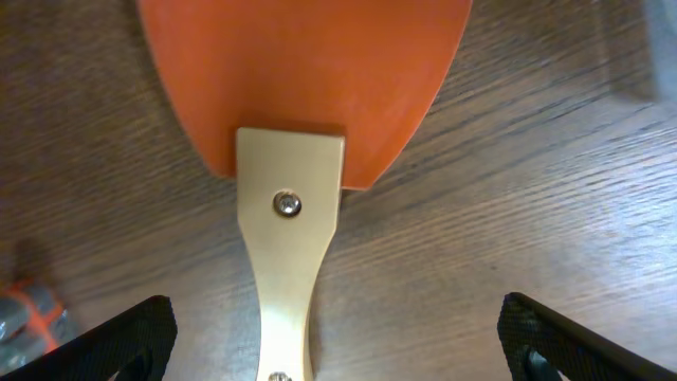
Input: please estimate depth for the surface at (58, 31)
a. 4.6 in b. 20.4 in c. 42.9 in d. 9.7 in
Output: a
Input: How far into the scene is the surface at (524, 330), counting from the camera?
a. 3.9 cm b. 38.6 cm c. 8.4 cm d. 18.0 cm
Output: c
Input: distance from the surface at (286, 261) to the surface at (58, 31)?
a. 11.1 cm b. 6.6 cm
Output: a
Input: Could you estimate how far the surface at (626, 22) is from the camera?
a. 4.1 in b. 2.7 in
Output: a
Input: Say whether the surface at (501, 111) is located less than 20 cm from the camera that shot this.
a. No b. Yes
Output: b
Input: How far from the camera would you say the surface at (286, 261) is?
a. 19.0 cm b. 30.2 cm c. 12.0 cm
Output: c
